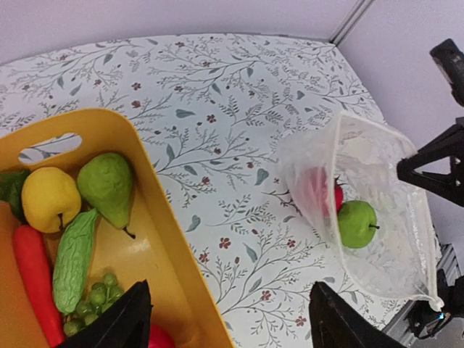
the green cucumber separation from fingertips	0.222 m.
